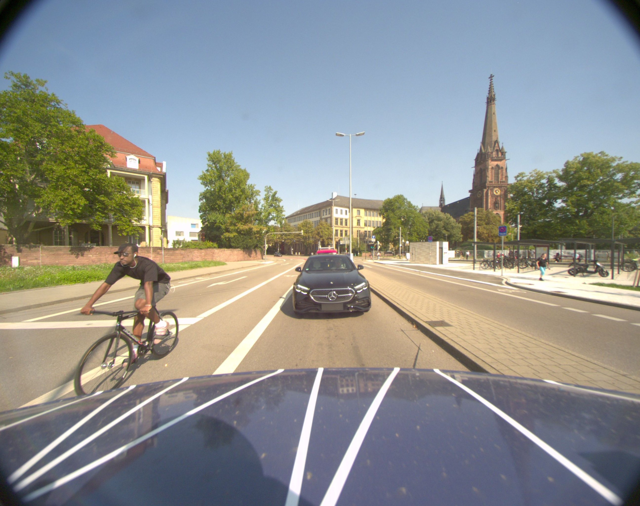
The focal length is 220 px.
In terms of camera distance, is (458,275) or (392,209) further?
(392,209)

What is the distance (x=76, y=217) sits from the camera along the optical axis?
2333cm

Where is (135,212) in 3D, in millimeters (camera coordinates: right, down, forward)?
(-23643, -5516, 28593)

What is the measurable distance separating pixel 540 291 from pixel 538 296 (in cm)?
69

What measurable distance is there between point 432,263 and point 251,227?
98.1 feet

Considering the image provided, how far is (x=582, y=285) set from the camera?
39.1ft

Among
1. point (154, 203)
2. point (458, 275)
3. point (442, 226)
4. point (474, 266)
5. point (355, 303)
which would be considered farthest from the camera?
point (442, 226)

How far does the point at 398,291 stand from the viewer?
8.38 meters

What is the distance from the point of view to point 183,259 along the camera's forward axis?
105 ft

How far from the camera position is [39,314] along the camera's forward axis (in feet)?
22.6

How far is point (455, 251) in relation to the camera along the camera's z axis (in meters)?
65.1

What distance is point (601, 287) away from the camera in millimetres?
10904

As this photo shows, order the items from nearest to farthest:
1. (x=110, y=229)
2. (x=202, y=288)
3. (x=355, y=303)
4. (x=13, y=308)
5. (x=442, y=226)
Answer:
(x=355, y=303), (x=13, y=308), (x=202, y=288), (x=110, y=229), (x=442, y=226)

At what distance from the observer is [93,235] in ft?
127

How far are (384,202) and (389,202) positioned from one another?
4.58 meters

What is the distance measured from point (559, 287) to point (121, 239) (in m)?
51.4

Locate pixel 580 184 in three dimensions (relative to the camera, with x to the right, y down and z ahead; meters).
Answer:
(50.45, -13.72, 43.76)

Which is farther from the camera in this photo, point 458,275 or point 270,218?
point 270,218

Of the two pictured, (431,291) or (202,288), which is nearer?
(431,291)

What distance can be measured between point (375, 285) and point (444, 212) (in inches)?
3078

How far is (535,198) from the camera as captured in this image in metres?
53.3

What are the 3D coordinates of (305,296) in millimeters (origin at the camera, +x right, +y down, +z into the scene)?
(-358, 915, 5019)

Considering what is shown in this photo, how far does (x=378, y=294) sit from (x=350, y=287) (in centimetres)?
305
